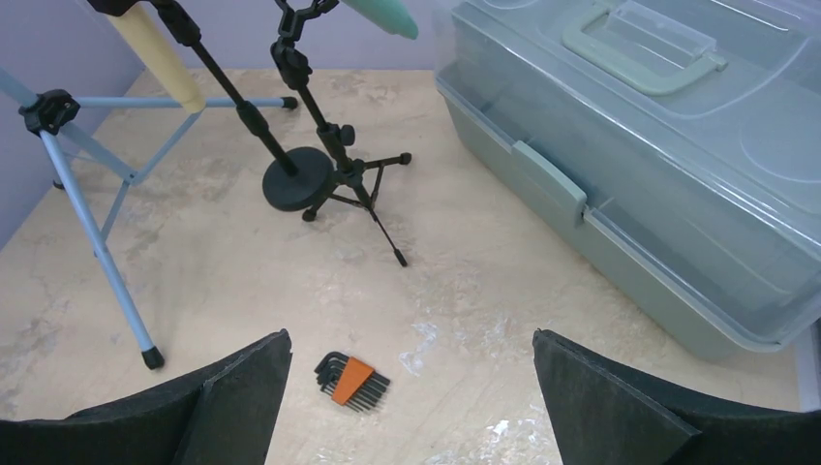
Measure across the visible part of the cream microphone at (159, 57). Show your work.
Real span: about 3.2 cm
Endpoints: (147, 67), (172, 48)
Span in pixels = sqrt((172 - 147)^2 + (67 - 48)^2) = 31 px
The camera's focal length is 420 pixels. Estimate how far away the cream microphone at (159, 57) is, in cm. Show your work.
Distance from the camera = focal length * real span / span in pixels = 420 * 3.2 / 31 = 43.4 cm
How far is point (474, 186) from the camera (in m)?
0.553
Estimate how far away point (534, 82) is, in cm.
36.0
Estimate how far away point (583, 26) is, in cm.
35.0
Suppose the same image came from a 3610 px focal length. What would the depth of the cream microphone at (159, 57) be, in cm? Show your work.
Distance from the camera = focal length * real span / span in pixels = 3610 * 3.2 / 31 = 372.6 cm
